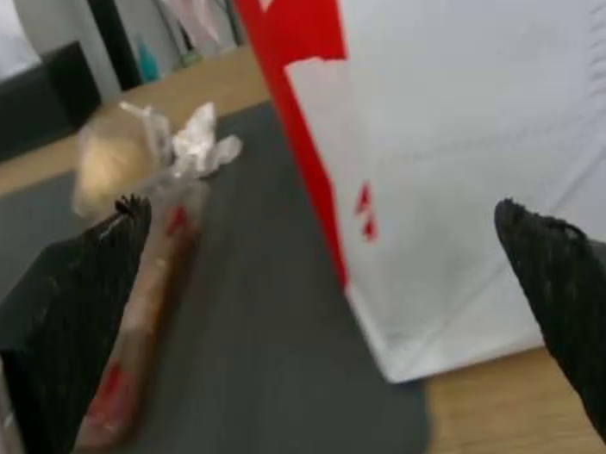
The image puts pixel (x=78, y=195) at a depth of 452 mm.
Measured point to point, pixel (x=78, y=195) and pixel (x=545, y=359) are 445 mm apart.
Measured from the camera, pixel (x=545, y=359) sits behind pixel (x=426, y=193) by 30 mm.
